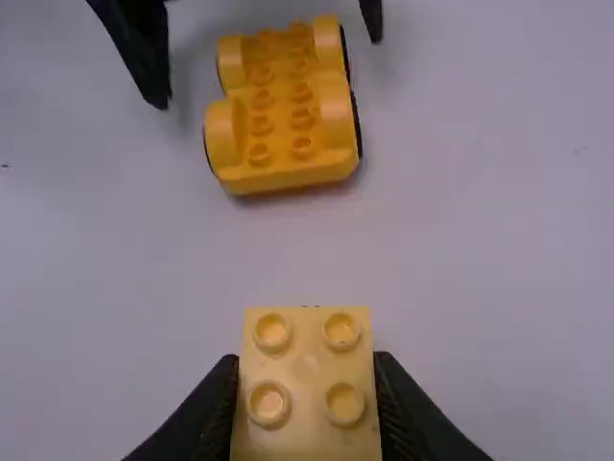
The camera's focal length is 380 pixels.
What's the z-distance of the spot at (x=120, y=427) from the camera? -> approximately 117 millimeters
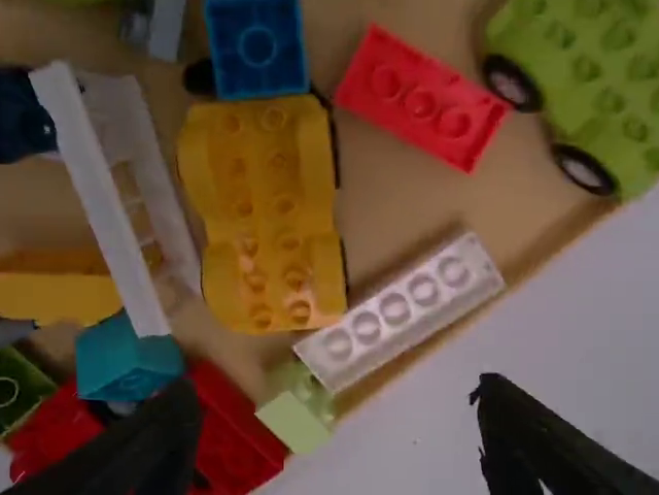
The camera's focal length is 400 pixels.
What's the z-distance of the spot at (x=342, y=273) from the camera? -> approximately 162 millimeters
